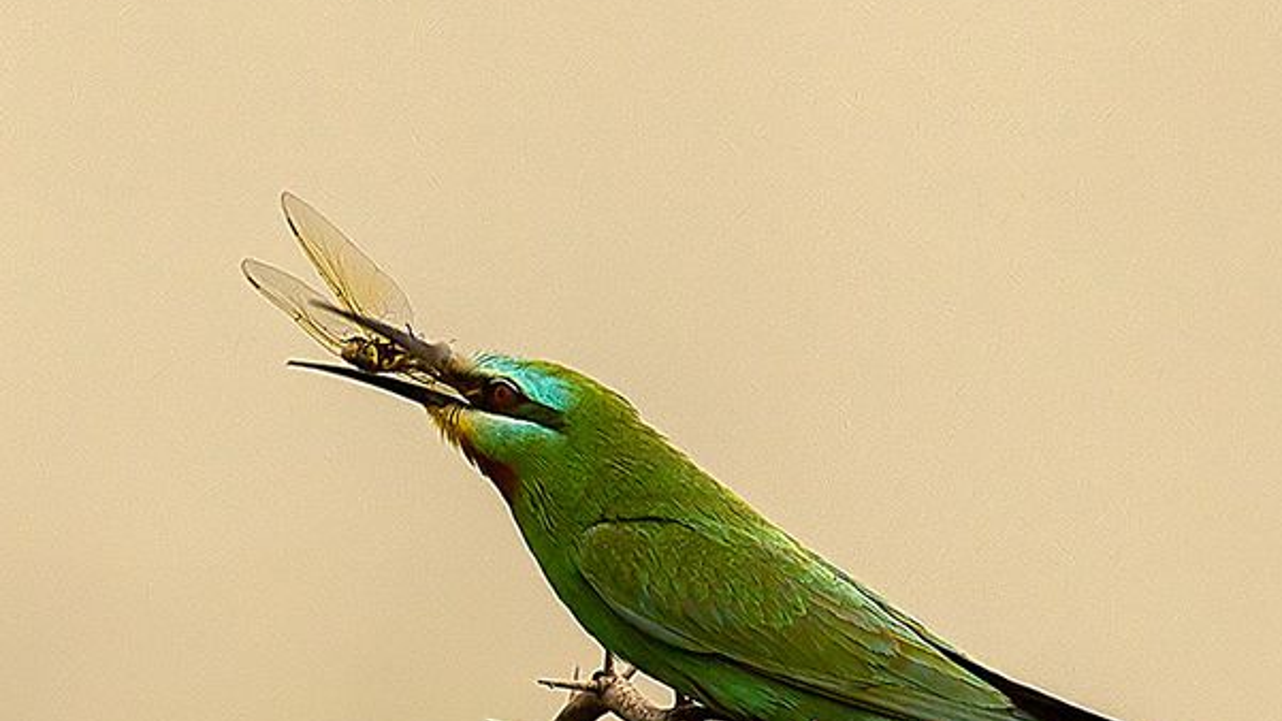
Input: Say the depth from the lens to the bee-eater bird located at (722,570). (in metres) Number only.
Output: 0.714
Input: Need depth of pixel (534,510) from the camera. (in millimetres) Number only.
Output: 729
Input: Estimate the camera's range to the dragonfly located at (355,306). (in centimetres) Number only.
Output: 71.9
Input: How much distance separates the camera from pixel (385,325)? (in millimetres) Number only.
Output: 709
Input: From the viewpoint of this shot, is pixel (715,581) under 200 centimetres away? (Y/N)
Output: Y
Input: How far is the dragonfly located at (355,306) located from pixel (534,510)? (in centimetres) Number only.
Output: 6.3
